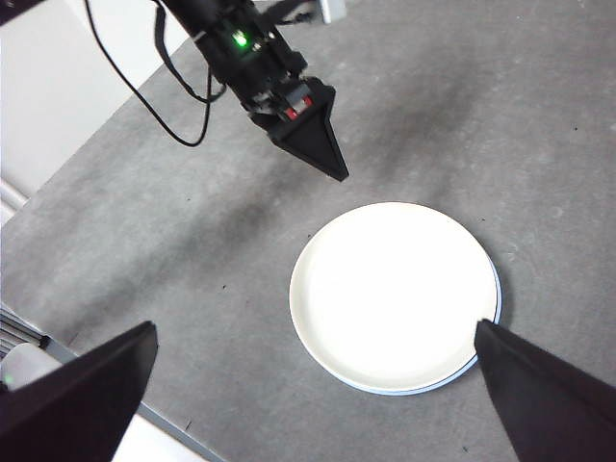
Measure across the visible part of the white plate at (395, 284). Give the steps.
Real size: about 20.1 cm
Opposite edges: (347, 382), (440, 212)
Size in the image = sqrt((440 - 347)^2 + (382 - 212)^2) = 194 px
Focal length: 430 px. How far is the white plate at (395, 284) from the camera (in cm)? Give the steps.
Depth = focal length * real size / size in the image = 430 * 20.1 / 194 = 44.6 cm
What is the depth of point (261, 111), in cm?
36.7
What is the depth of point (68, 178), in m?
0.77
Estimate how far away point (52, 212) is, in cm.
72.6
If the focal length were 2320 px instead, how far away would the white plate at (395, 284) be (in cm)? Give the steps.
Depth = focal length * real size / size in the image = 2320 * 20.1 / 194 = 240.4 cm
